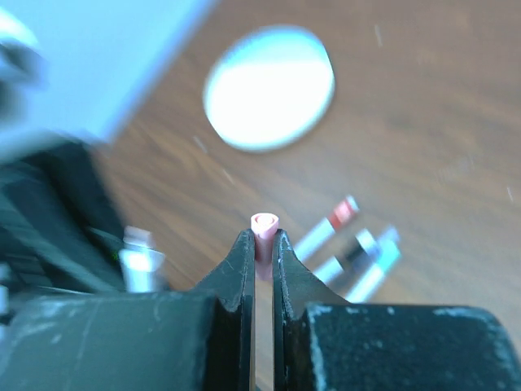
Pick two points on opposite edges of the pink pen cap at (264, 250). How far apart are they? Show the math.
Real size ≈ 2.9 cm
Edge pixels: (264, 213), (264, 279)
Size in pixels = 279 − 213 = 66 px
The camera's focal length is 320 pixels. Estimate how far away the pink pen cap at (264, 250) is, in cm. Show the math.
Depth = focal length × real size ÷ size in pixels = 320 × 2.9 ÷ 66 = 14.1 cm
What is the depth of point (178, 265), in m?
0.47
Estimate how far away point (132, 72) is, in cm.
64.7
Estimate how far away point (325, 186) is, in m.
0.42
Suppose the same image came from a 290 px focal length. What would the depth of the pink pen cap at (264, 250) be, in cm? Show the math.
Depth = focal length × real size ÷ size in pixels = 290 × 2.9 ÷ 66 = 12.7 cm
